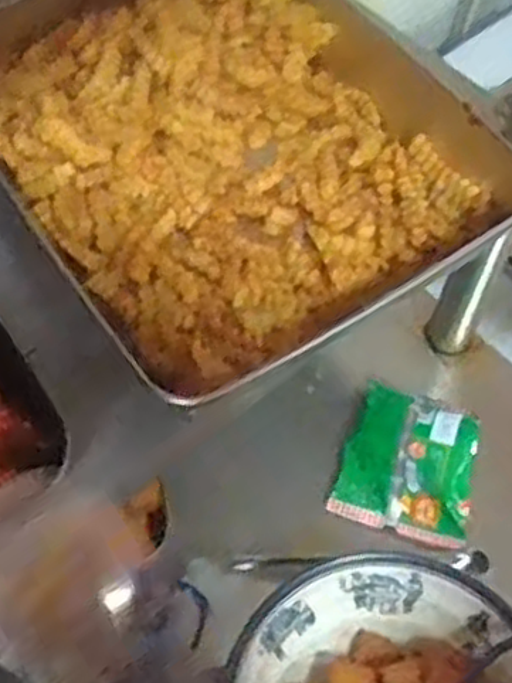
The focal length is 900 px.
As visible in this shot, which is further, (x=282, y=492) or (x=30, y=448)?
(x=282, y=492)

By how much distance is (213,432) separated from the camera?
0.737 m

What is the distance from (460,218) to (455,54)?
698 millimetres

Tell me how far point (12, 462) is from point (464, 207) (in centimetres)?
28.1

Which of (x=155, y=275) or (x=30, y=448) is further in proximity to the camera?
(x=155, y=275)

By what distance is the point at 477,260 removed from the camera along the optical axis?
686 mm

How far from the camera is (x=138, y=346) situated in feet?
1.550

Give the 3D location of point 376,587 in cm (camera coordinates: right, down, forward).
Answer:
(8.0, 16.3, 62.5)

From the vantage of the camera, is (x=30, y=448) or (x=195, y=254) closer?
(x=30, y=448)

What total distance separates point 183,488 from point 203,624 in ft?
0.336

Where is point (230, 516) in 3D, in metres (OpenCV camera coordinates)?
(-0.021, 0.137, 0.728)

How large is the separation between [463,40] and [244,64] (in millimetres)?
650

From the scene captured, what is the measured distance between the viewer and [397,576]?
619mm

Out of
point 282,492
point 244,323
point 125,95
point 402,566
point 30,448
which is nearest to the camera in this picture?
point 30,448

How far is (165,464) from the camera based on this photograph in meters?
0.708

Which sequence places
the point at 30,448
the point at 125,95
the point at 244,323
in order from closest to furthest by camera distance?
1. the point at 30,448
2. the point at 244,323
3. the point at 125,95

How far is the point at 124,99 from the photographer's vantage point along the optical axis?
52.3 cm

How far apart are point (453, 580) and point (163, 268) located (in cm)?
29.1

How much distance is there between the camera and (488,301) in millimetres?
866

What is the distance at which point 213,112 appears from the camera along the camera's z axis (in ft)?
1.762

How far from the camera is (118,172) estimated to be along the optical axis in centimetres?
50.8

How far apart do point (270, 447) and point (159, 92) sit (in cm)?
33.8

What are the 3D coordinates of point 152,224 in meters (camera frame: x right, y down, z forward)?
(-0.060, -0.068, 0.513)
